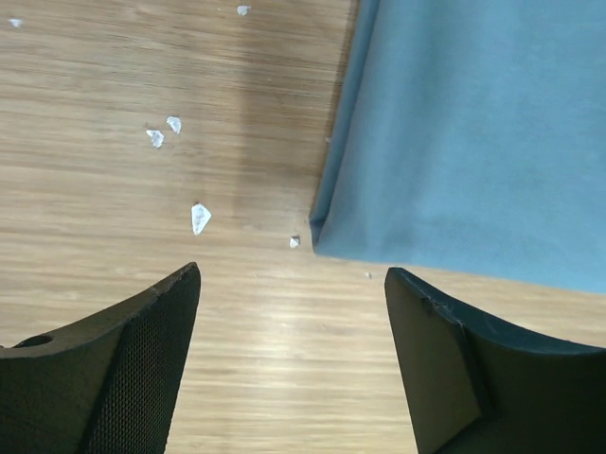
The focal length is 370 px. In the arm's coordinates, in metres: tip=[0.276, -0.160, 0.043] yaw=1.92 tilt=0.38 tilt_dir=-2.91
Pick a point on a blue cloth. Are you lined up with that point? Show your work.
Blue cloth: pixel (466, 163)
Where the gripper would land: (292, 230)
Offset right in the picture ≈ 0.077 m
Offset up in the picture ≈ 0.036 m
Picture right, in the arm's axes = (cos(yaw), sin(yaw)) = (cos(1.92), sin(1.92)) = (-0.342, 0.940)
Picture up, in the arm's axes = (-sin(yaw), cos(yaw)) = (-0.940, -0.342)
Move = offset right * picture right + offset up * picture up = 0.077 * (-0.342, 0.940) + 0.036 * (-0.940, -0.342) = (-0.060, 0.060) m
Target = tip + move = (0.276, -0.160) + (-0.060, 0.060) = (0.216, -0.100) m
Length of the move = sqrt((-0.060)^2 + 0.060^2) = 0.085 m
Lined up (within 0.02 m)? 0.085 >= 0.02, so no
